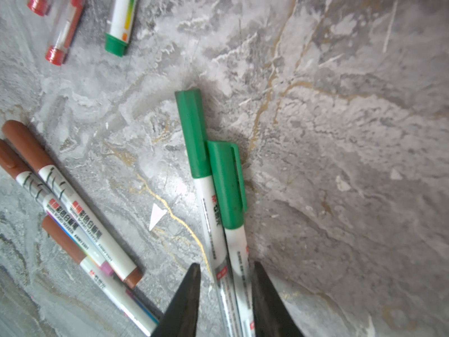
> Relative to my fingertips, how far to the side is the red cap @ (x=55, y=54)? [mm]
105 mm left.
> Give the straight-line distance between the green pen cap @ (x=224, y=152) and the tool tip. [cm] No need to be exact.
Distance is 6 cm.
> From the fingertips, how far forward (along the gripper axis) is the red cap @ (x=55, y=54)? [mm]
About 66 mm.
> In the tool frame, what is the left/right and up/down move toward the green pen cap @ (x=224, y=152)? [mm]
Move 2 mm left and 55 mm up.
